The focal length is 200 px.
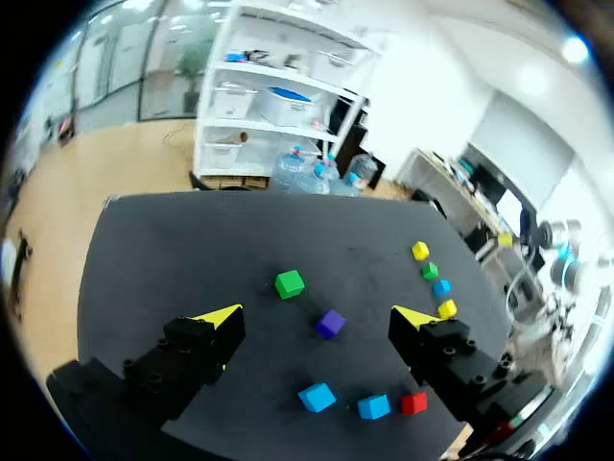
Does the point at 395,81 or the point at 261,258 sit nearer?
the point at 261,258

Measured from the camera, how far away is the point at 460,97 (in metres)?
1.89

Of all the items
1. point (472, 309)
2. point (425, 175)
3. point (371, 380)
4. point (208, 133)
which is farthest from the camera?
point (425, 175)

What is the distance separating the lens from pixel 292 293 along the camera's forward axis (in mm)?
285

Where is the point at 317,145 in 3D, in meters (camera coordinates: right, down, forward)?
(0.007, -0.870, 1.837)

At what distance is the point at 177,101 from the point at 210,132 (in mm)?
2027

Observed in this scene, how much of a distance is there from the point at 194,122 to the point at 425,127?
3363 mm

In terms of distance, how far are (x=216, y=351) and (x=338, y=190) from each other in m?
1.38

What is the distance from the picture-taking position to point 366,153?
7.583ft

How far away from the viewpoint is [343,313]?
1.013ft

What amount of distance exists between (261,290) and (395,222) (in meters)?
0.45

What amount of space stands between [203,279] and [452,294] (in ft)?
1.89

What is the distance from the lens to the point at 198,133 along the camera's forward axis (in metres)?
1.09

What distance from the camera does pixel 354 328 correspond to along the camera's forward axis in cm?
29.5

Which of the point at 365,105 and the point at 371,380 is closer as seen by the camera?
the point at 371,380

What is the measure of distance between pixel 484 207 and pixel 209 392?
112.09 inches

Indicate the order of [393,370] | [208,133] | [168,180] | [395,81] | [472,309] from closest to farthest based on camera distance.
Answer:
1. [393,370]
2. [472,309]
3. [208,133]
4. [168,180]
5. [395,81]

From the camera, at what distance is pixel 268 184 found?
65.29 inches

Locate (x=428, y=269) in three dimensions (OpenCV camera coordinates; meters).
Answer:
(0.276, 0.085, 0.438)

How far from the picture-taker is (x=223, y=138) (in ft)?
4.16

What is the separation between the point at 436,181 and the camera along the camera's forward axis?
9.651ft

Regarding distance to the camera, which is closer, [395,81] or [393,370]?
[393,370]

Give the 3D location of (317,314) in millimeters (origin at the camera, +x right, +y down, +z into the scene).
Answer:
(1, 122, 293)
